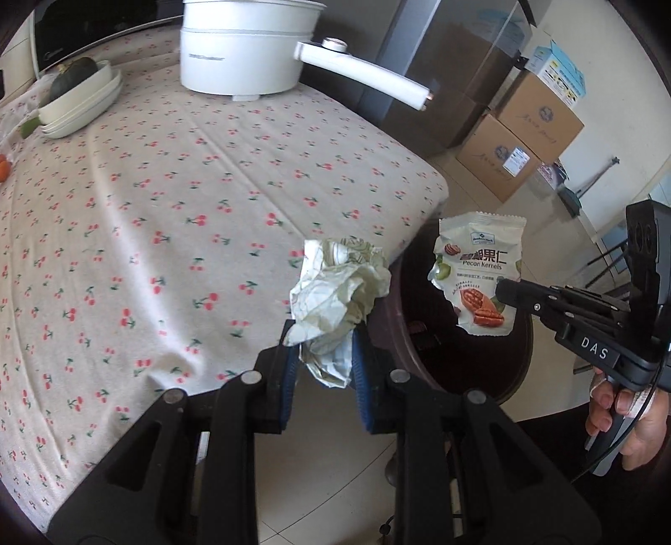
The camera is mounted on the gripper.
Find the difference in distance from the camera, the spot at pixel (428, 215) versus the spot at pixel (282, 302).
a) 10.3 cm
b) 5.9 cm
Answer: a) 10.3 cm
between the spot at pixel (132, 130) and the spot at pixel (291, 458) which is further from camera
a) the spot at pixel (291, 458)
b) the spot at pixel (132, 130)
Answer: a) the spot at pixel (291, 458)
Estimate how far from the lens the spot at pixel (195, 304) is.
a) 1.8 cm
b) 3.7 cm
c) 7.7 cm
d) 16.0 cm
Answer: d) 16.0 cm
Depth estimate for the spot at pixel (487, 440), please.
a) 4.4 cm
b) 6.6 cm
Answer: a) 4.4 cm
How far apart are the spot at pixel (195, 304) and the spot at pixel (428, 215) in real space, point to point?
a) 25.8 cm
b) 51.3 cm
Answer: a) 25.8 cm
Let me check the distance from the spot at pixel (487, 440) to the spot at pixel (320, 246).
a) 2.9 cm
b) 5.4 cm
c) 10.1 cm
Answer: c) 10.1 cm
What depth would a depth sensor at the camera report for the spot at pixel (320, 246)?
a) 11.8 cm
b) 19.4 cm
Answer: a) 11.8 cm
